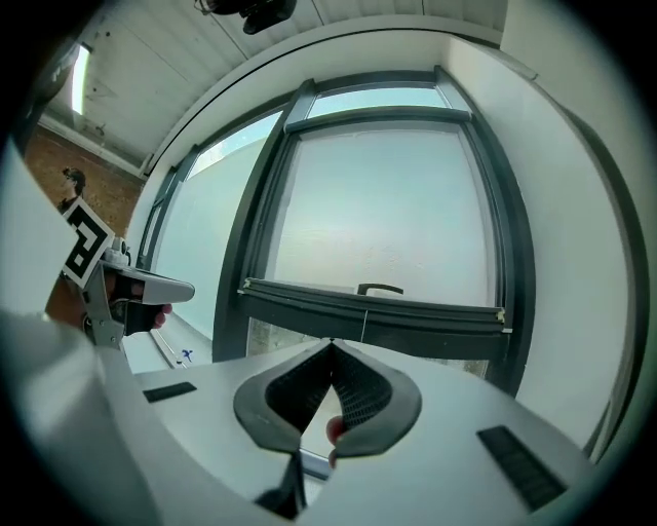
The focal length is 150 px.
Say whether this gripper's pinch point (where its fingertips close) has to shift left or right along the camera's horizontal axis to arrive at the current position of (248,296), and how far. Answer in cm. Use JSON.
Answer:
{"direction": "left", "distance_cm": 28.0}

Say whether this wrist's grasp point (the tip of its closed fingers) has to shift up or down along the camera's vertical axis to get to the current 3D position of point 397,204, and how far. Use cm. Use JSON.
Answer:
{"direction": "up", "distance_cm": 24.8}

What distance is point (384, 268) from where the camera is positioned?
45.6 cm

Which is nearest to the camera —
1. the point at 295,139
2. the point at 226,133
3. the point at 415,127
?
the point at 415,127

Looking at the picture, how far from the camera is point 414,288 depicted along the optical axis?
418 millimetres

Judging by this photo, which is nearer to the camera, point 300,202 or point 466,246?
point 466,246

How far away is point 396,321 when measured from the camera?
1.146 ft

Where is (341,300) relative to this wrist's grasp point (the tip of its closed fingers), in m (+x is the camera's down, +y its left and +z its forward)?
(0.047, -0.035, 0.300)

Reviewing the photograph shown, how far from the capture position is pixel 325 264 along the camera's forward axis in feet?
1.688

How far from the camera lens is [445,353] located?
0.298m

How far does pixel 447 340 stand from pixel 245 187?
2.829 ft

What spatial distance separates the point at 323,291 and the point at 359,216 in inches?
11.00

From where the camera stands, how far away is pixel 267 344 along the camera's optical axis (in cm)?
54.0

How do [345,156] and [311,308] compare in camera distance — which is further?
[345,156]

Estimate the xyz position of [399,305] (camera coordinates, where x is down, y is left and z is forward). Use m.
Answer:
(0.105, -0.170, 0.357)

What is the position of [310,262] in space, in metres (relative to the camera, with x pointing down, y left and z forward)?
(-0.002, 0.071, 0.534)

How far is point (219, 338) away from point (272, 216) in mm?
516

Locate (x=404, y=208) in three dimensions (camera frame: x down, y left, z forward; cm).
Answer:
(-18.3, -24.6, 47.0)

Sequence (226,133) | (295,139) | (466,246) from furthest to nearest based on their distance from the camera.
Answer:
1. (226,133)
2. (295,139)
3. (466,246)

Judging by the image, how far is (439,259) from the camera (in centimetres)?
40.9

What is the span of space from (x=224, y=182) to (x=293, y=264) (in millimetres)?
831

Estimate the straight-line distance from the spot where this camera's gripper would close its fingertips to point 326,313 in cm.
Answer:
31.2

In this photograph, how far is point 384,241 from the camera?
1.543 feet

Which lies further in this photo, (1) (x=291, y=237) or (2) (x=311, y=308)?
(1) (x=291, y=237)

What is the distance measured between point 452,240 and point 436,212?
0.106 m

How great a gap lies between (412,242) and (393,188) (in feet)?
0.687

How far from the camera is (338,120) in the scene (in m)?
0.529
